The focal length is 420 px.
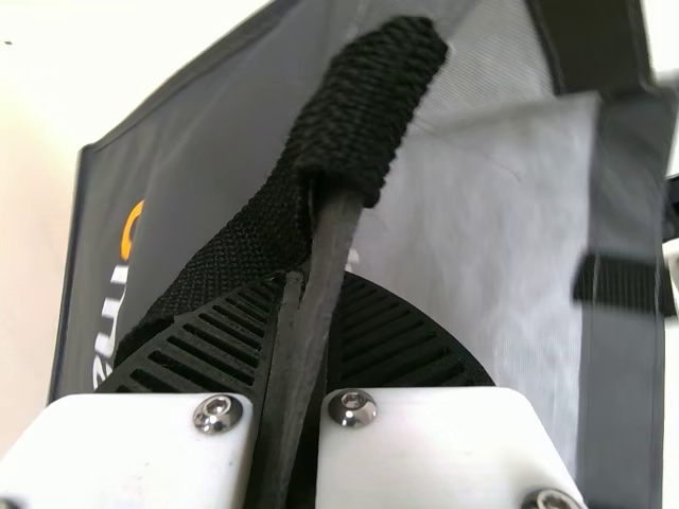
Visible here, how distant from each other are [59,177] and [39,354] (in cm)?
20.1

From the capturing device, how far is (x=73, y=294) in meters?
0.429

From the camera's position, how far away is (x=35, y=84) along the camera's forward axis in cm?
49.4

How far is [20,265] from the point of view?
1.400 ft

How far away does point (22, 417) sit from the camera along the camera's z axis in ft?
1.280

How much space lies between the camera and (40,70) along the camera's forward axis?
50.3 centimetres

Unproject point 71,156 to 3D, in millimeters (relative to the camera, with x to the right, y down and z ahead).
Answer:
(-321, -116, 493)

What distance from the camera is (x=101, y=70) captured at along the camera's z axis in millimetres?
551

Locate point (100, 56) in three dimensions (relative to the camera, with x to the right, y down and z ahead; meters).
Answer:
(-0.324, -0.266, 0.556)

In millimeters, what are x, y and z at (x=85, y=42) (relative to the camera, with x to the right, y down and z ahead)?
(-340, -281, 550)

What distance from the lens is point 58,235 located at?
0.456 m

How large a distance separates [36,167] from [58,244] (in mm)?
95

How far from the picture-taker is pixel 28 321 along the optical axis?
41.5cm

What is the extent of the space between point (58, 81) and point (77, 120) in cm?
5.5

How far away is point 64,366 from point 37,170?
224mm

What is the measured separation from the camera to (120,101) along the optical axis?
1.817 ft
